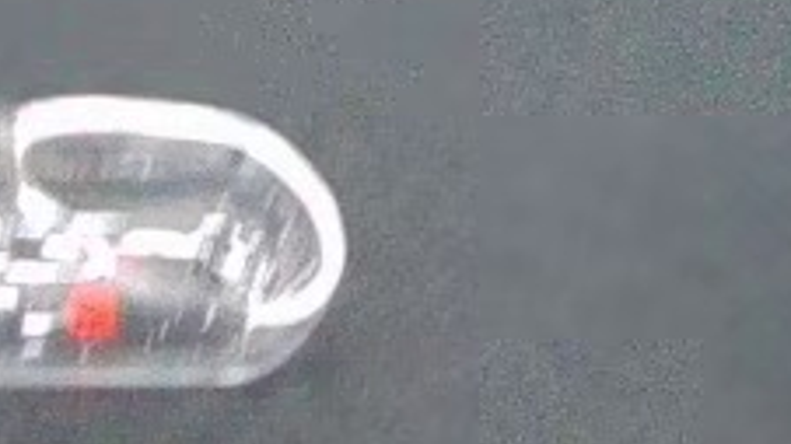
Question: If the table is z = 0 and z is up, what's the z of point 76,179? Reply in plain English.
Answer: It's 2.3 cm up.

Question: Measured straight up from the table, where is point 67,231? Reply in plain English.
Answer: Its height is 2.1 cm.

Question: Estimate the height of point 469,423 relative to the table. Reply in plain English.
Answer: It's 0.0 cm up.

